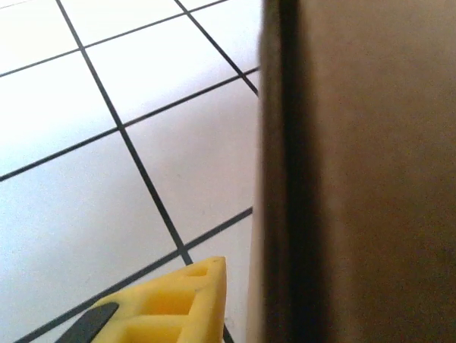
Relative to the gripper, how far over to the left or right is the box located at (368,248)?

right 61 mm

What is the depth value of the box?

about 147 mm

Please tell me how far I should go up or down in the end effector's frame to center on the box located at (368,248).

down 31 mm

